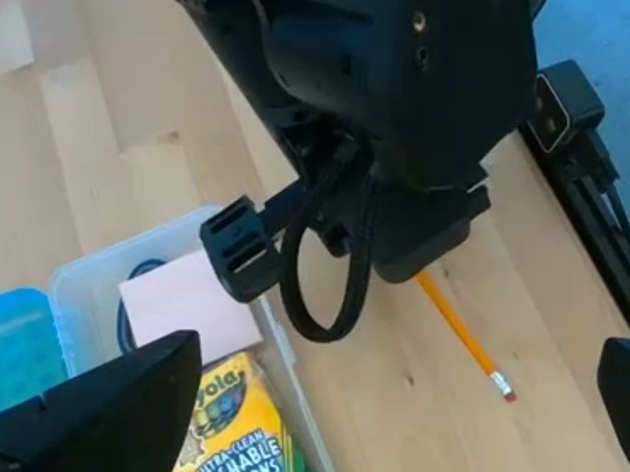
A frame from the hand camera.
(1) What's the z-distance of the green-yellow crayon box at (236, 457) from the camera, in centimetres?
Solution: 31.3 cm.
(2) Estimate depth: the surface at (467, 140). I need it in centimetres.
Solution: 16.0 cm.
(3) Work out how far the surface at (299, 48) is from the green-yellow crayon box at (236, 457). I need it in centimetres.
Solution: 24.0 cm.
